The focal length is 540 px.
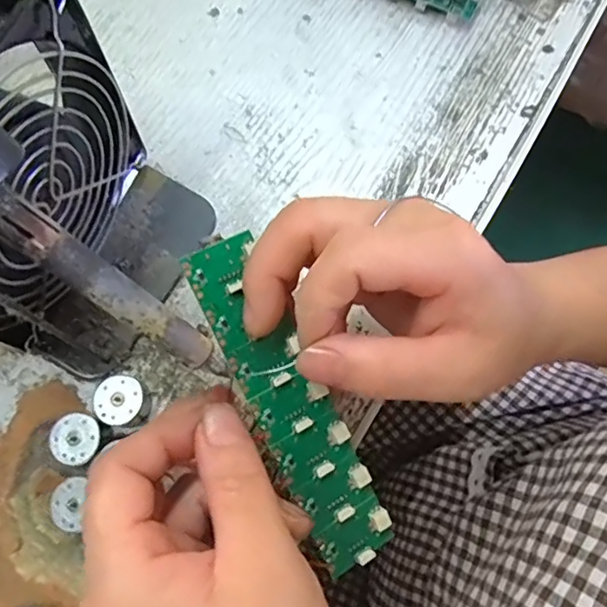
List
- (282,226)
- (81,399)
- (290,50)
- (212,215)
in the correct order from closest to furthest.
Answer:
(282,226)
(81,399)
(212,215)
(290,50)

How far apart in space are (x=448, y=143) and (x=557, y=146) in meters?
0.95

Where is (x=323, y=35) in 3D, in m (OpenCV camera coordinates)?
(0.012, -0.160, 0.323)

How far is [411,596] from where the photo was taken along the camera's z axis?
349 mm

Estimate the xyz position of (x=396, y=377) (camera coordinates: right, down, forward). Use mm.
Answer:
(32, 25, 185)

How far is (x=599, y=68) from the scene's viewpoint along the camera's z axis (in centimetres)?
95.7

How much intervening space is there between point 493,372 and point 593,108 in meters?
1.01

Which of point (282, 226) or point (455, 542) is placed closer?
point (282, 226)

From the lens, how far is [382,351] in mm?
185

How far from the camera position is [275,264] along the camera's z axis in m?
0.19

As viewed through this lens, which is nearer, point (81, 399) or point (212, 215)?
point (81, 399)

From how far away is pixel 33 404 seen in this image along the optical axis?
260 mm

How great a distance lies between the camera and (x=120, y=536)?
158 millimetres

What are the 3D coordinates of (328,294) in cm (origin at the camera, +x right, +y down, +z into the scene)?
(0.8, -0.3, 17.9)

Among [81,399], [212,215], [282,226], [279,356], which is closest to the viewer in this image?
[282,226]

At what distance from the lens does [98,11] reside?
31.9 cm

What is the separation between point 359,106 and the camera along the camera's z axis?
0.31 m

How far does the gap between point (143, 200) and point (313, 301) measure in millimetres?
148

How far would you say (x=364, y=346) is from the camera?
0.610 feet

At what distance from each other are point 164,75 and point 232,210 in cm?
9.3

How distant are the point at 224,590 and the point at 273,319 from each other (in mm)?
88

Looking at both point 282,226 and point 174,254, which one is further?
point 174,254

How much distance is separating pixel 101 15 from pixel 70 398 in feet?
0.73
